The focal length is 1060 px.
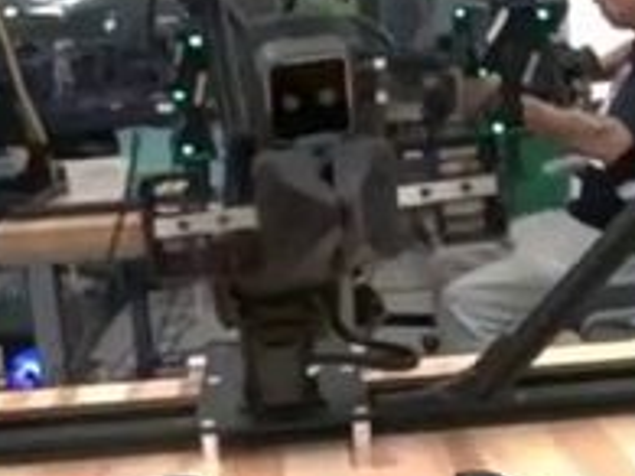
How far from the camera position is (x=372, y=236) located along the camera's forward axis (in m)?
0.523

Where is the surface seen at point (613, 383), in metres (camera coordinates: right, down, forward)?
(0.219, 0.109, 0.802)

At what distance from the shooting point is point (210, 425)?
74.3 centimetres

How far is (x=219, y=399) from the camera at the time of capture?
78.7 cm

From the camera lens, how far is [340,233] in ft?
1.574

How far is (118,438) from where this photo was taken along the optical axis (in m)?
0.760

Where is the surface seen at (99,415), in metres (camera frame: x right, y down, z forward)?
(-0.171, 0.138, 0.802)

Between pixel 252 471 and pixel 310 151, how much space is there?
0.268 meters

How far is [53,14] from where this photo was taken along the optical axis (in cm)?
417.7

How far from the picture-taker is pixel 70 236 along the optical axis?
206.3 centimetres

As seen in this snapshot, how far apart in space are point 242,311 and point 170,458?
0.118 metres

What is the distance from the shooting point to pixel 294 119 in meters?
0.556

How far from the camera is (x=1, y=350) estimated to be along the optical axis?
275.8 cm

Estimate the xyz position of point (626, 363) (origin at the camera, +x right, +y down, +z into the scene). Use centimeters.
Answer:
(23.7, 9.9, 83.5)
